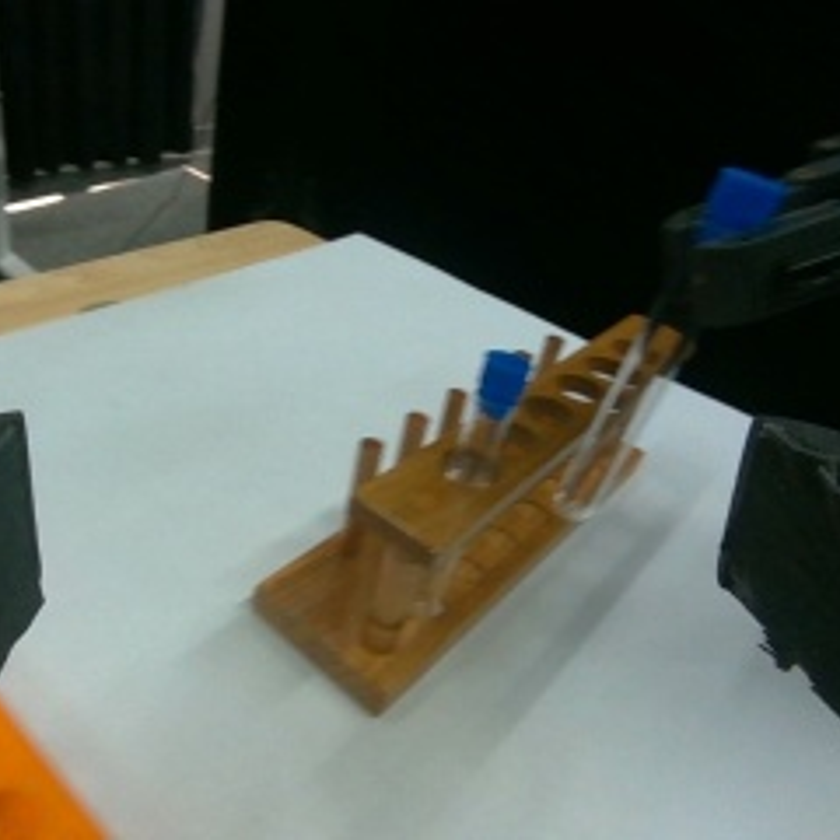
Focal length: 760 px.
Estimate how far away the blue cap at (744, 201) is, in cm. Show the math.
Actual size ≈ 1.5 cm
Edge pixels: (737, 231), (752, 173)
Apparent size = sqrt((752 - 737)^2 + (231 - 173)^2) = 60 px
Depth = focal length * actual size / apparent size = 760 * 1.5 / 60 = 19.0 cm
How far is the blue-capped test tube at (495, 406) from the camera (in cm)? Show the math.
Actual size ≈ 4.6 cm
Edge pixels: (466, 481), (516, 354)
Apparent size = sqrt((516 - 466)^2 + (481 - 354)^2) = 136 px
Depth = focal length * actual size / apparent size = 760 * 4.6 / 136 = 25.7 cm
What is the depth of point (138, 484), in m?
0.363
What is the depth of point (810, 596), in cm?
7.7
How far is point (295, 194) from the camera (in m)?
1.487
